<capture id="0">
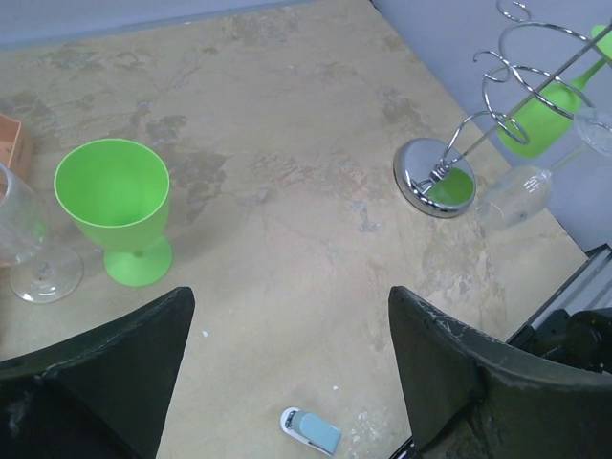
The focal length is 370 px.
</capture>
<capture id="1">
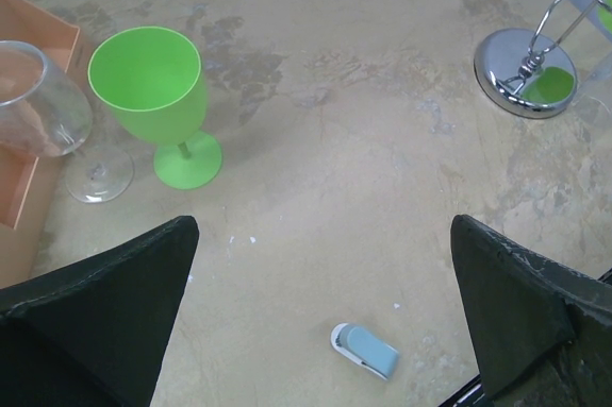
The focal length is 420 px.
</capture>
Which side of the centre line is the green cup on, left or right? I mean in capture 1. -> Left.
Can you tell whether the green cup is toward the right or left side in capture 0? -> Left.
